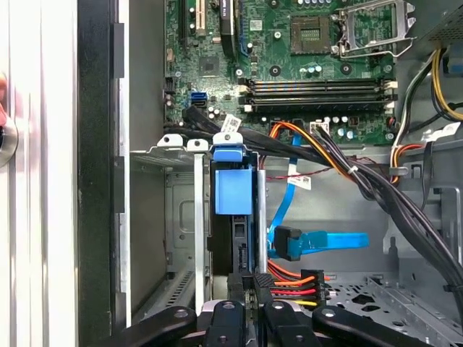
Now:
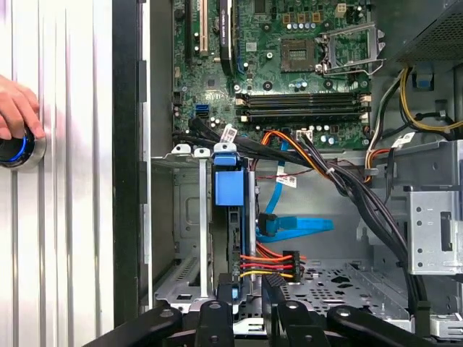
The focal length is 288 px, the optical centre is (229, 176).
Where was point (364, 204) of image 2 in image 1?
[399, 210]
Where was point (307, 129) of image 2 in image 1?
[322, 120]
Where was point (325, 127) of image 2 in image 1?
[343, 119]
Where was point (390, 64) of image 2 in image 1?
[419, 45]
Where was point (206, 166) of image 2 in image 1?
[203, 163]
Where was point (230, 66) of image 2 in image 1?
[232, 45]
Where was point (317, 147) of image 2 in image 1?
[335, 142]
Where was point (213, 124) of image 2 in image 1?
[211, 115]
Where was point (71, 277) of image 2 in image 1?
[47, 293]
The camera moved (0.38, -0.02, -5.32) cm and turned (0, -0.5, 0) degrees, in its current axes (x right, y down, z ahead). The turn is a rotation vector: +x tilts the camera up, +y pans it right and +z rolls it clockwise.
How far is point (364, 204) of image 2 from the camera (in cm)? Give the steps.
In image 1: (399, 210)
Lens distortion: small
With the camera's turn undone = (399, 210) rotated by (0, 0.5, 0) degrees = (402, 210)
Disparity in x = 402 - 364 = 38 px
Pixels from centre = 402 - 229 = 173 px
Depth = (focal length * move right - pixels from centre * move ahead) / disparity = (288 * 0.38 - 173 * (-5.32)) / 38 = (109.44 - (-920.36)) / 38 = 1029.8 / 38 = 27.1 cm
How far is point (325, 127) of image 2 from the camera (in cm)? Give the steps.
In image 1: (343, 119)
Lens distortion: small
With the camera's turn undone = (343, 119) rotated by (0, 0.5, 0) degrees = (346, 119)
Disparity in x = 346 - 325 = 21 px
Pixels from centre = 346 - 229 = 117 px
Depth = (focal length * move right - pixels from centre * move ahead) / disparity = (288 * 0.38 - 117 * (-5.32)) / 21 = (109.44 - (-622.44)) / 21 = 731.88 / 21 = 34.9 cm
